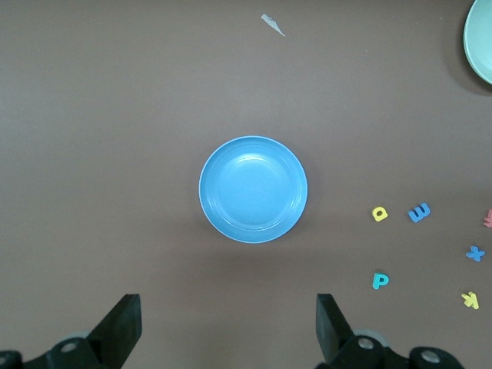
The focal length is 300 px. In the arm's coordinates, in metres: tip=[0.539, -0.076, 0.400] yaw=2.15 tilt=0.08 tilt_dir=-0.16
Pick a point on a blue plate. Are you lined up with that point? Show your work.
Blue plate: at (254, 182)
Going straight down, the gripper lands at: (254, 189)
Gap right in the picture: about -0.001 m
Gap up in the picture: about 0.014 m
Picture right, in the arm's axes = (cos(yaw), sin(yaw)) = (cos(2.15), sin(2.15)) = (-0.547, 0.837)
Picture up, in the arm's axes = (-sin(yaw), cos(yaw)) = (-0.837, -0.547)
Move = gap right * picture right + gap up * picture up = -0.001 * (-0.547, 0.837) + 0.014 * (-0.837, -0.547) = (-0.011, -0.008) m
Target = tip + move = (0.539, -0.076) + (-0.011, -0.008) = (0.528, -0.084) m
Distance to move = sqrt((-0.011)^2 + (-0.008)^2) = 0.014 m
Lined up (within 0.02 m)? 0.014 < 0.02, so yes
